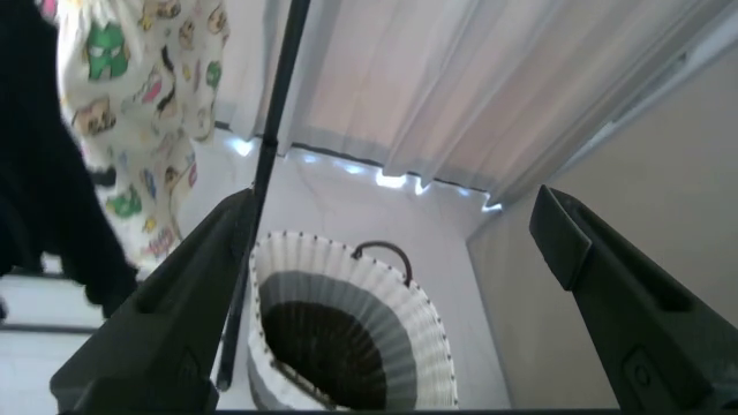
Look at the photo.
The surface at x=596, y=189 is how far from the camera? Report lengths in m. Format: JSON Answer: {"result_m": 1.16}
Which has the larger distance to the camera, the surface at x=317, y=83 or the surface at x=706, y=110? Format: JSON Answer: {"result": "surface at x=317, y=83"}
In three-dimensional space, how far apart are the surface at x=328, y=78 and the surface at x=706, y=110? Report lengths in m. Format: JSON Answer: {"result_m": 1.11}
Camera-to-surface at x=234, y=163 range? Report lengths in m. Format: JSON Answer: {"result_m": 1.46}
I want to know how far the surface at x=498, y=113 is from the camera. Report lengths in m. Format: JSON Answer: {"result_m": 1.50}
